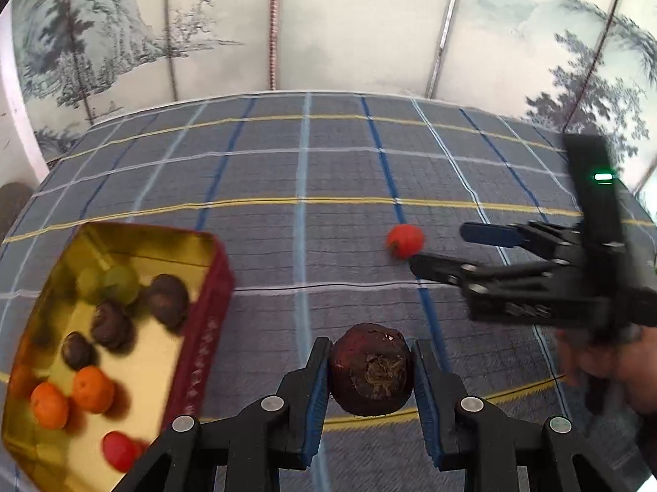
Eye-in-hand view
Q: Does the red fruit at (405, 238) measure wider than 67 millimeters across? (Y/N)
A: N
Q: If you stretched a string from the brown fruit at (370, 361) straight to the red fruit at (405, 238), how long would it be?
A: Going straight from the brown fruit at (370, 361) to the red fruit at (405, 238) covers 169 millimeters.
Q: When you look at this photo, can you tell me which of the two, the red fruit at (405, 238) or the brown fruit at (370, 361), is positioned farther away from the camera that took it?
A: From the camera's viewpoint, the farther of the red fruit at (405, 238) and the brown fruit at (370, 361) is the red fruit.
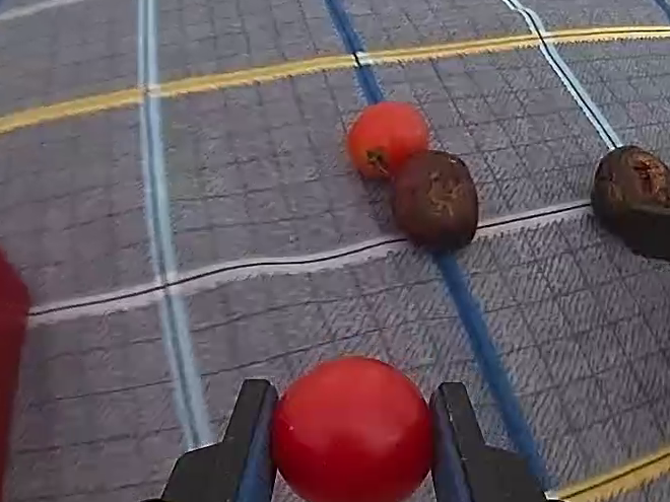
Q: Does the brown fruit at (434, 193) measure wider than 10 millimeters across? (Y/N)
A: Y
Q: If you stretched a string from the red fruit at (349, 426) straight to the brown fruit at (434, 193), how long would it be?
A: Going straight from the red fruit at (349, 426) to the brown fruit at (434, 193) covers 134 millimeters.
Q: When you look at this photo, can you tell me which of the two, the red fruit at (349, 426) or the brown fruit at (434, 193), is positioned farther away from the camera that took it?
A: From the camera's viewpoint, the farther of the red fruit at (349, 426) and the brown fruit at (434, 193) is the brown fruit.
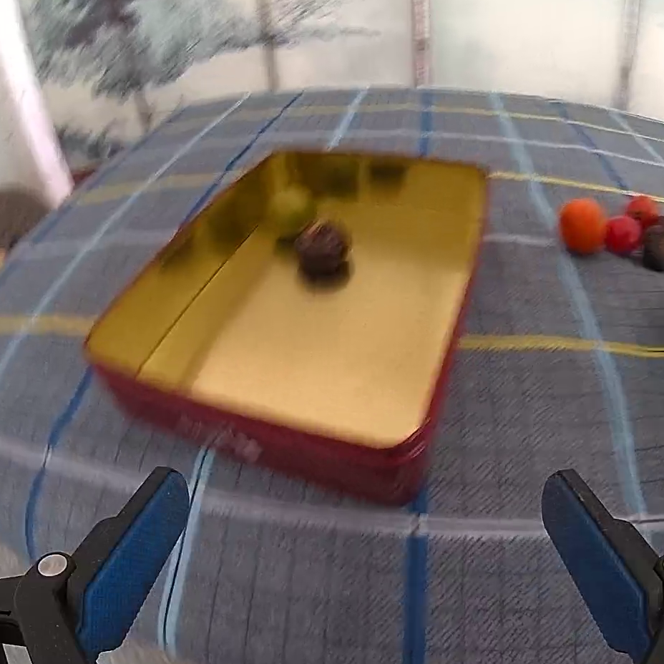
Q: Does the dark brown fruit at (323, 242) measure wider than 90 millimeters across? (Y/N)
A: N
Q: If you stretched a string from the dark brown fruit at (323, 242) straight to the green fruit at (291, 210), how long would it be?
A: Going straight from the dark brown fruit at (323, 242) to the green fruit at (291, 210) covers 47 millimeters.
